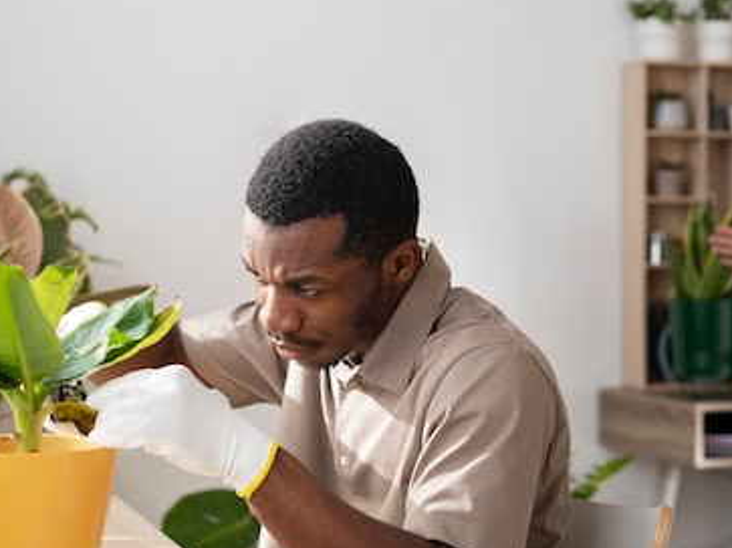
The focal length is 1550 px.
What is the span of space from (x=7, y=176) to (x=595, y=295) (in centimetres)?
137

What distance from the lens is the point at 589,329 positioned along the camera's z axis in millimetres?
3562

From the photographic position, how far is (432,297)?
1540 mm

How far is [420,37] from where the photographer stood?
11.1 ft

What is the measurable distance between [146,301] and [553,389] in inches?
17.0

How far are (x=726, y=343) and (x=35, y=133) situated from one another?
1.50 m

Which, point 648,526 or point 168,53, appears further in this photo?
point 168,53

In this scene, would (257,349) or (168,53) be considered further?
(168,53)

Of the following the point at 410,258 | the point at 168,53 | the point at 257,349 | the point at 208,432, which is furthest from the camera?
the point at 168,53

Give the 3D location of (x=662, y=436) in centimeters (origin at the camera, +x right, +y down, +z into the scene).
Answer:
(63, 35, 328)

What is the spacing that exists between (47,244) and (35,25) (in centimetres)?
60

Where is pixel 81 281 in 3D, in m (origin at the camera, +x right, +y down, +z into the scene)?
(-0.52, 0.01, 2.85)

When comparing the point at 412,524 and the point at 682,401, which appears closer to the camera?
the point at 412,524

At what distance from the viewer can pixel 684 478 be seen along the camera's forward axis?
3.64m

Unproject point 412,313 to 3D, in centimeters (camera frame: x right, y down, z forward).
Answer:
(5, 4, 153)

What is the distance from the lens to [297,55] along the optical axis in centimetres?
330

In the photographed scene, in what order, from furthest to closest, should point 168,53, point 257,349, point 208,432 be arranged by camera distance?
point 168,53
point 257,349
point 208,432

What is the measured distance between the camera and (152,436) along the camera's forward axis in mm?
1230

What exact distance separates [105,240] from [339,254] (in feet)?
5.91

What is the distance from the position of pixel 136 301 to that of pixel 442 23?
90.2 inches

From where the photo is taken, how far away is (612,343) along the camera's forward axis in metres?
3.58

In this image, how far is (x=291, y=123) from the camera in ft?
10.8

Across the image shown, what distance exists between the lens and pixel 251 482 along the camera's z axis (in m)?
1.26
